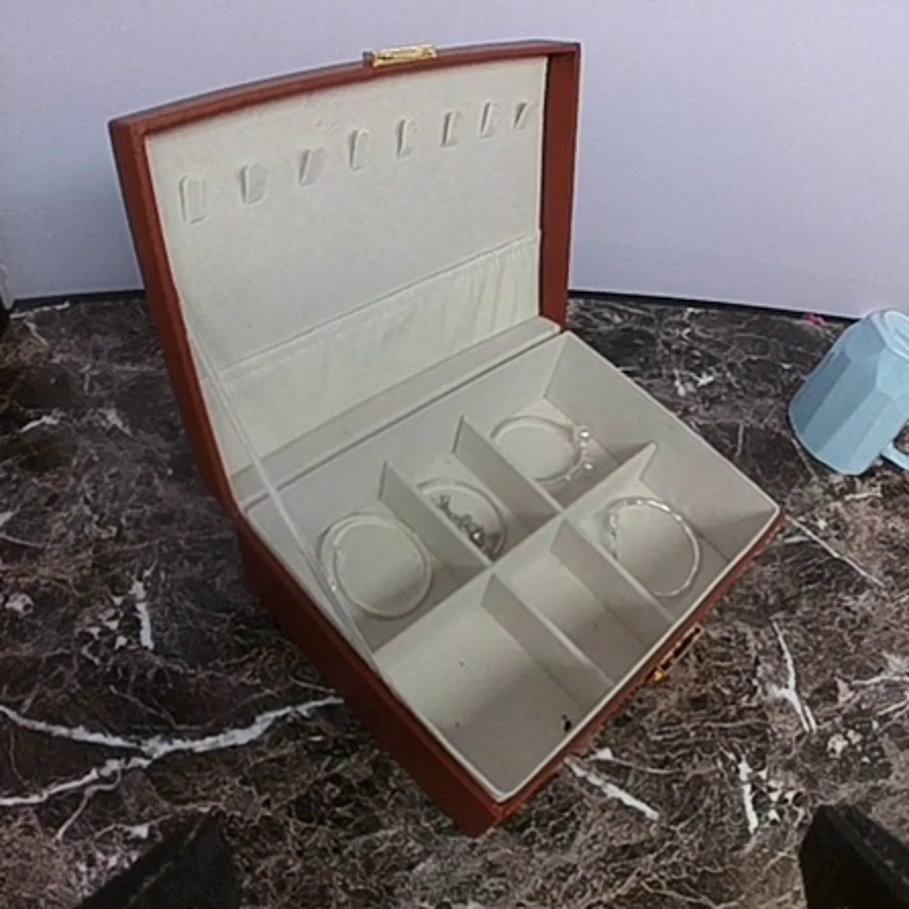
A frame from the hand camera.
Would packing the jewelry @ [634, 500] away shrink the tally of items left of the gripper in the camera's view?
No.
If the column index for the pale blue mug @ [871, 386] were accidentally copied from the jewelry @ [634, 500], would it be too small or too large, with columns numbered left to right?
Too small.
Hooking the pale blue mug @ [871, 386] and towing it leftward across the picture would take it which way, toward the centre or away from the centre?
Toward the centre.
